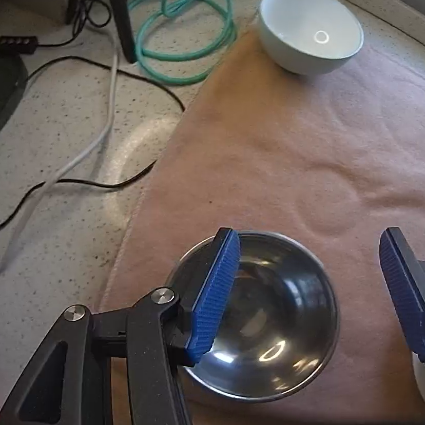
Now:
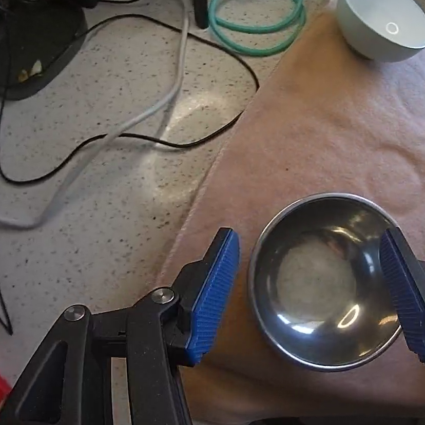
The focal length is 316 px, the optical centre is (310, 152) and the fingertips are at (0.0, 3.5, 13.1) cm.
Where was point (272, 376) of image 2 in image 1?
[215, 404]
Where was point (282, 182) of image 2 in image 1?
[206, 216]
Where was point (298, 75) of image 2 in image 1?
[220, 102]
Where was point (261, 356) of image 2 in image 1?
[194, 387]
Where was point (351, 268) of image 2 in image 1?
[278, 300]
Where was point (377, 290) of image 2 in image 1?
[304, 323]
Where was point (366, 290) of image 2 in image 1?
[291, 324]
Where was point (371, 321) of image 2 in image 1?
[295, 355]
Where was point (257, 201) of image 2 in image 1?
[182, 237]
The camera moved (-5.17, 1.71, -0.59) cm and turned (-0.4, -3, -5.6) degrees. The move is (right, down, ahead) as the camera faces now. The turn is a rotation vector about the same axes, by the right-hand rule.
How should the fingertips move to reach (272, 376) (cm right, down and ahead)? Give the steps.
In image 1: (215, 404)
Lens distortion: too large to triangulate
Depth ≈ 18.5 cm
Right of the camera ≈ -2.7 cm
Down from the camera ≈ 16.2 cm
Offset = (right, down, depth) − fingertips = (-2.7, 16.2, 18.5) − (0.0, 3.5, 13.1) = (-2.7, 12.7, 5.4) cm
Between the fingers? no
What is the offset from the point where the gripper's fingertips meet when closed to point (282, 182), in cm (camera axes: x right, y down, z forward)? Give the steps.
In image 1: (206, 216)
Lens distortion: too large to triangulate
Depth ≈ 24.5 cm
Right of the camera = (x − centre x) × depth ÷ focal length = (282 − 310) × 24.5 ÷ 316 = -2.2 cm
Down from the camera = (y − centre y) × depth ÷ focal length = (182 − 152) × 24.5 ÷ 316 = 2.3 cm
Offset = (right, down, depth) − fingertips = (-2.2, 2.3, 24.5) − (0.0, 3.5, 13.1) = (-2.2, -1.2, 11.4) cm
Between the fingers? no
